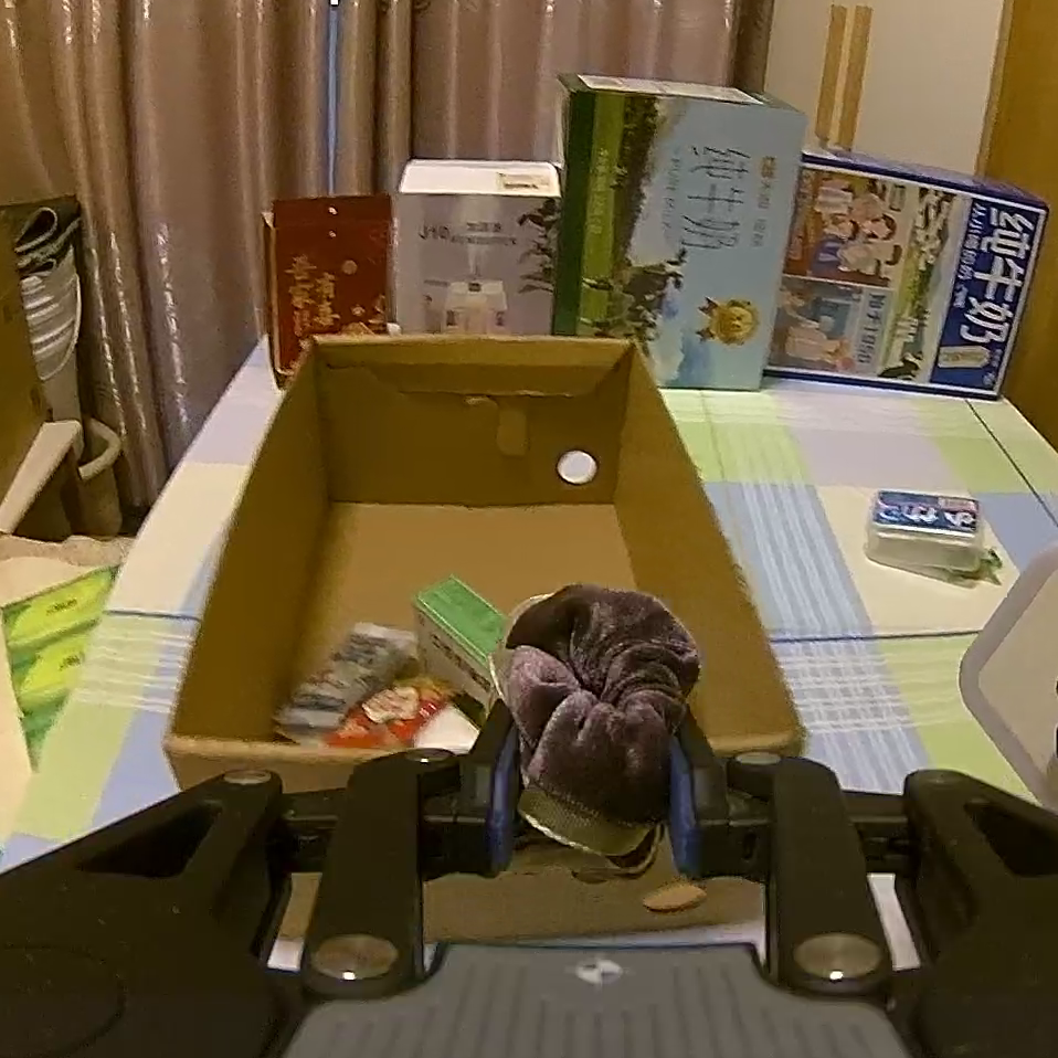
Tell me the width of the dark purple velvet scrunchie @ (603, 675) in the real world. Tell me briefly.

Just about 0.030 meters.

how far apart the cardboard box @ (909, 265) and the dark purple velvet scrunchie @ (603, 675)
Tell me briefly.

Roughly 0.724 meters in a straight line.

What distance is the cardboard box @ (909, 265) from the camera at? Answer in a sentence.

The camera is 0.741 meters from the cardboard box @ (909, 265).

